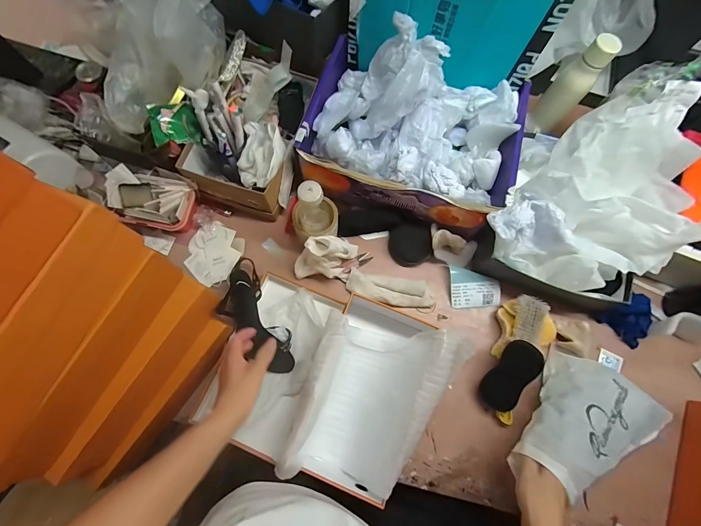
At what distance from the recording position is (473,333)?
0.620 metres

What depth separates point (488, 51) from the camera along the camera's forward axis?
59.4 centimetres

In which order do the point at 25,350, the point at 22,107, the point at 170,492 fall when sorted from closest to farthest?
the point at 25,350
the point at 170,492
the point at 22,107

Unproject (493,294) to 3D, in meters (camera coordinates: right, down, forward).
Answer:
(0.290, 0.064, 0.641)

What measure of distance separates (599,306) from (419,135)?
1.585 feet

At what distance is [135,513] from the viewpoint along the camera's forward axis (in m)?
0.325

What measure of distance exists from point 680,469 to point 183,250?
1021mm

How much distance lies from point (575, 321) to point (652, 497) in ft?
1.088

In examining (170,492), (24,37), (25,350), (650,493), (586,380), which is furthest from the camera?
(24,37)

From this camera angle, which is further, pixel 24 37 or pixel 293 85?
pixel 24 37

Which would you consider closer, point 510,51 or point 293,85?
point 510,51

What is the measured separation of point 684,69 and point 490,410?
65.5 cm

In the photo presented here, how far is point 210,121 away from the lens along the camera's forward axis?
598 mm

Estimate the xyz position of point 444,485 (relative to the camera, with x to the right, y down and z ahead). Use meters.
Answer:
(0.163, 0.386, 0.551)

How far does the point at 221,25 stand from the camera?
0.654 metres

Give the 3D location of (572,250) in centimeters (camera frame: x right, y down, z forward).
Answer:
(40.0, -2.3, 56.9)

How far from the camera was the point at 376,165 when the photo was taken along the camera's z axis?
1.962ft

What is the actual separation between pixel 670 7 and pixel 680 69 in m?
0.314

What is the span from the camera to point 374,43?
63.5 cm

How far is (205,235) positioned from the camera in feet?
2.181

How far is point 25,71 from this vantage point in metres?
0.700

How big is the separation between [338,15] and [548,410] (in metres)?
0.805

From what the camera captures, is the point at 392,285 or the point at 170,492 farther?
the point at 392,285
